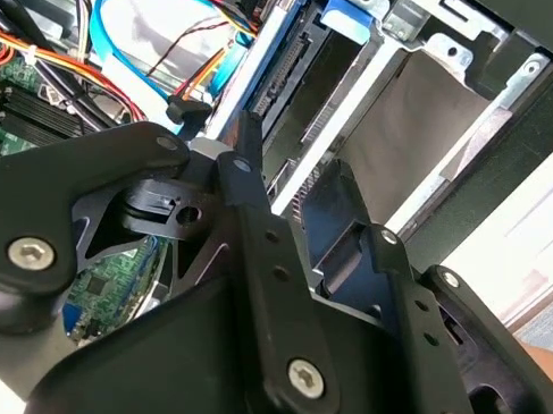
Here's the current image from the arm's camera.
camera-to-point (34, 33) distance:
20.9 cm
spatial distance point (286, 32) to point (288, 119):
3.2 cm
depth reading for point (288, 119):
17.3 cm
